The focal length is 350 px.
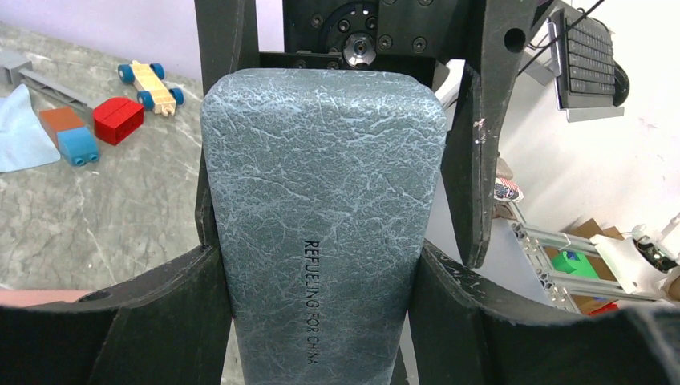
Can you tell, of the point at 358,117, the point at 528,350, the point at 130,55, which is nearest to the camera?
the point at 528,350

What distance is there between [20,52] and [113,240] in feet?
1.133

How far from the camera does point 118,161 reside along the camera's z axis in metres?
0.452

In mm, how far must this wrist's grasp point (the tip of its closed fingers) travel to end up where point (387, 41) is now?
90

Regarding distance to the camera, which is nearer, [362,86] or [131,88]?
[362,86]

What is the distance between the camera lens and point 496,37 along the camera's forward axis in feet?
0.403

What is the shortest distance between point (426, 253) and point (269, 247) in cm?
5.0

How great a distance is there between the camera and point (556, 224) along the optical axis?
1.575 meters

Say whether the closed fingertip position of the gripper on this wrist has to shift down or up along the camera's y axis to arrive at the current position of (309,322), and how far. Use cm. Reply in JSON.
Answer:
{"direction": "down", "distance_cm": 2.9}

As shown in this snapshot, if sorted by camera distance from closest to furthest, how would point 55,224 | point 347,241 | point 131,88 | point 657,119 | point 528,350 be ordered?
point 528,350 < point 347,241 < point 55,224 < point 131,88 < point 657,119

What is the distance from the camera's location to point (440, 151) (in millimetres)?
91

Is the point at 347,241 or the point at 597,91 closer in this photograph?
the point at 347,241

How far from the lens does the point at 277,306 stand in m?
0.120

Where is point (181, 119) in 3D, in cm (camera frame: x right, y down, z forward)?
(-25.2, -11.9, 55.1)

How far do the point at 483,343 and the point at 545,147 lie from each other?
134.1 centimetres

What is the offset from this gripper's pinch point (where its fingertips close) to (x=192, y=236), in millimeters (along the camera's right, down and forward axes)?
(-177, 35, 283)

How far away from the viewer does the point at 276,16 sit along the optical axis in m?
0.599

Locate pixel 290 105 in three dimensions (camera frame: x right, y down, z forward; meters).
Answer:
(-0.012, -0.022, 0.085)

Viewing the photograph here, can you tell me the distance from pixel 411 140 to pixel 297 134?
0.029 meters

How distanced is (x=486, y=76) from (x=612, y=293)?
89.0 centimetres

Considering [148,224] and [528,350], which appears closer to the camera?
[528,350]

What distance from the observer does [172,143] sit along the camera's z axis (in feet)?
1.678

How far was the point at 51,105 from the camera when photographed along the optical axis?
461 mm

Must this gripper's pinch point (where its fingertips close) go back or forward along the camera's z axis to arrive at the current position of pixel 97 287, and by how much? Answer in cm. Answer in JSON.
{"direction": "forward", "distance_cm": 20.0}

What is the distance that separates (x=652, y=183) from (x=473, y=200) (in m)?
1.839

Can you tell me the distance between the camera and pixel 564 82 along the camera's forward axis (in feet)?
1.699

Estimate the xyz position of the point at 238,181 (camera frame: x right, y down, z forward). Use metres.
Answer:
(-0.028, -0.004, 0.095)
